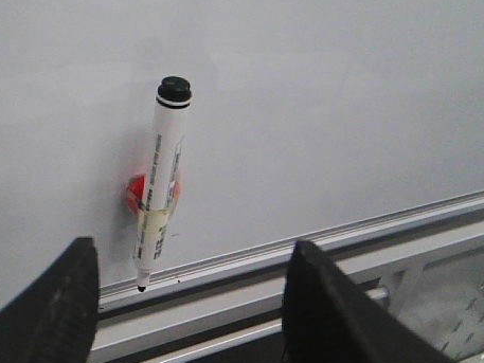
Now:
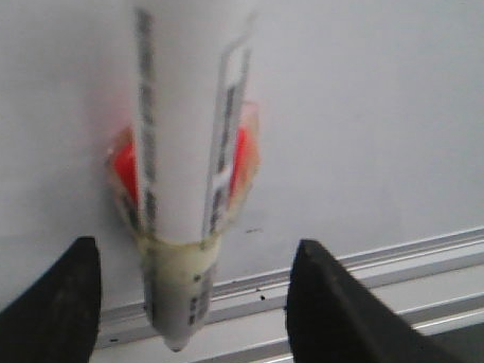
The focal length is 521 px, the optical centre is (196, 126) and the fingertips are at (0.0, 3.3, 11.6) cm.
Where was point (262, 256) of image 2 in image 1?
[179, 253]
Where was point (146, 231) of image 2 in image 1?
[146, 207]
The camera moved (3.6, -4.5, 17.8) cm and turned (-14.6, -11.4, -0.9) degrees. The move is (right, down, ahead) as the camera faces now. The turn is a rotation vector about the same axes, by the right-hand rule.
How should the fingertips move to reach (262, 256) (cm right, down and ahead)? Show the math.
Match in image 1: (179, 253)
Lens distortion: small
Without the rotation = (179, 253) rotated by (14.6, 11.4, 0.9) degrees = (282, 119)
Parallax in y = 119 - 256 = -137 px
Pixels from centre = 119 - 126 = -7 px
Depth = (focal length * move down - pixels from centre * move ahead) / parallax = (521 * (-4.5) - (-7) * 17.8) / (-137) = (-2344.5 - (-124.6)) / (-137) = -2219.9 / (-137) = 16.2 cm
Right of the camera = (x - centre x) * depth / focal length = (262 - 196) * 16.2 / 521 = 2.1 cm
Down from the camera = (y - centre y) * depth / focal length = (256 - 126) * 16.2 / 521 = 4.0 cm
Offset = (right, down, depth) - fingertips = (2.1, 4.0, 16.2) - (0.0, 3.3, 11.6) = (2.1, 0.7, 4.6) cm
Would closing now pinch that exact spot? no
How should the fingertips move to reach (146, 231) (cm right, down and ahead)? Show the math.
Match in image 1: (146, 207)
Lens distortion: small
Without the rotation = (146, 207) rotated by (14.6, 11.4, 0.9) degrees = (250, 73)
Parallax in y = 73 - 231 = -158 px
Pixels from centre = 73 - 126 = -53 px
Depth = (focal length * move down - pixels from centre * move ahead) / parallax = (521 * (-4.5) - (-53) * 17.8) / (-158) = (-2344.5 - (-943.4)) / (-158) = -1401.1 / (-158) = 8.9 cm
Right of the camera = (x - centre x) * depth / focal length = (146 - 196) * 8.9 / 521 = -0.9 cm
Down from the camera = (y - centre y) * depth / focal length = (231 - 126) * 8.9 / 521 = 1.8 cm
Offset = (right, down, depth) - fingertips = (-0.9, 1.8, 8.9) - (0.0, 3.3, 11.6) = (-0.9, -1.5, -2.7) cm
Would closing now pinch that exact spot? no
